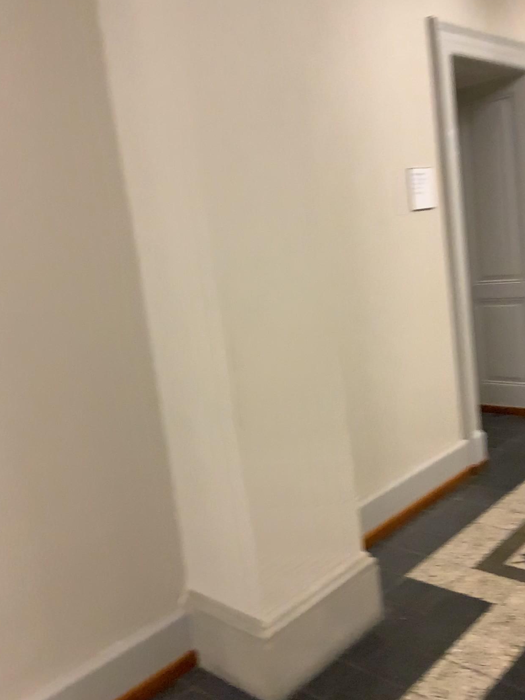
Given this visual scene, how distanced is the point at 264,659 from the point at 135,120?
1.79 metres

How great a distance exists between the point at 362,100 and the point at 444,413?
1.67m

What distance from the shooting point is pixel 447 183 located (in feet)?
11.5

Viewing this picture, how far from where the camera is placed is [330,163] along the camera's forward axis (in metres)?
2.28

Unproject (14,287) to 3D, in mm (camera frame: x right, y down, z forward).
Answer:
(-708, -180, 1921)

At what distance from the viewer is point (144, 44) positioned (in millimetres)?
2039

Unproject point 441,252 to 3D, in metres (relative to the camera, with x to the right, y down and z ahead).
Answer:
(0.95, -0.52, 3.52)

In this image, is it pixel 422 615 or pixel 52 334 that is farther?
pixel 422 615

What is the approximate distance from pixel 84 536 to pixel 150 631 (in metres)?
0.44

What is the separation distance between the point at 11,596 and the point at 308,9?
2048 mm

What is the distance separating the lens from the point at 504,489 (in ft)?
11.5

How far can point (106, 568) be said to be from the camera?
2.17 m

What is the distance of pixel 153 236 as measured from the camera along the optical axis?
220 centimetres

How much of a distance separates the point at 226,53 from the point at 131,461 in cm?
130

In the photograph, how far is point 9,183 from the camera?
6.24 ft

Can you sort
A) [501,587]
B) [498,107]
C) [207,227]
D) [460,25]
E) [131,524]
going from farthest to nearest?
[498,107], [460,25], [501,587], [131,524], [207,227]

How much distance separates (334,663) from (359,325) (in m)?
1.28

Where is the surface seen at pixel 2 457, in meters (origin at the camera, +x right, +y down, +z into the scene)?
(-0.74, 0.30, 1.91)

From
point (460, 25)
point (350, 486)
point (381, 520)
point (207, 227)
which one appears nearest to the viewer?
point (207, 227)

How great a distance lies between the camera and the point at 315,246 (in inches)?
87.6

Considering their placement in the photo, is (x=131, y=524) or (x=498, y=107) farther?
(x=498, y=107)

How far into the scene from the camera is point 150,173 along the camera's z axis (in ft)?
7.04

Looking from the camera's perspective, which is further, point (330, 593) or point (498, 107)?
point (498, 107)
